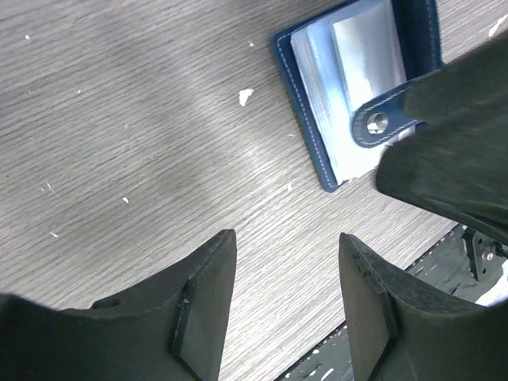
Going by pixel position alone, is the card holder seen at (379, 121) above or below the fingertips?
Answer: above
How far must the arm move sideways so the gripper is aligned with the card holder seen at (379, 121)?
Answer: right: 42 mm
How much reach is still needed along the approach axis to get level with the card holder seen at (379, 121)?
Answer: about 44 mm
